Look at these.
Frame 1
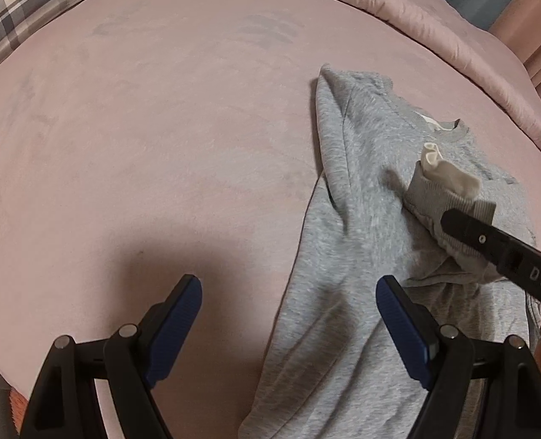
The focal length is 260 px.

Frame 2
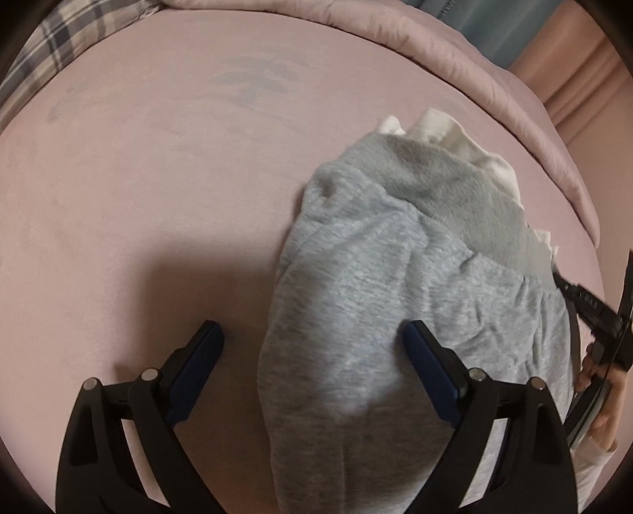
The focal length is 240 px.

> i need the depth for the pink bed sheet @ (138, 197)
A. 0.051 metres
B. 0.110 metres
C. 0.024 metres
B. 0.110 metres
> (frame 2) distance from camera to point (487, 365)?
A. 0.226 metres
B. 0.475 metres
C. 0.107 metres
C. 0.107 metres
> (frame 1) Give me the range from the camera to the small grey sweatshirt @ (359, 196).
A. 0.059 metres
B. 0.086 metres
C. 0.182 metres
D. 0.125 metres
C. 0.182 metres
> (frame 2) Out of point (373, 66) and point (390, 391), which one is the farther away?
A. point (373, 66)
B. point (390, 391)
A. point (373, 66)
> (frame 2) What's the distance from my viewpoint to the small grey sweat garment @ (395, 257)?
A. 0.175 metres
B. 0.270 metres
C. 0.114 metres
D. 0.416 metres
C. 0.114 metres
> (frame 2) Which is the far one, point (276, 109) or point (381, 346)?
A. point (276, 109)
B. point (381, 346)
A. point (276, 109)
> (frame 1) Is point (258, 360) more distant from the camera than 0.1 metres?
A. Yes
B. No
A. Yes
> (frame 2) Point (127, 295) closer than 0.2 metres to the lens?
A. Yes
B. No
A. Yes
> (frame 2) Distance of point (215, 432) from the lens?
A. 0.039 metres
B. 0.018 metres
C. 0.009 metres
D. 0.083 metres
D. 0.083 metres
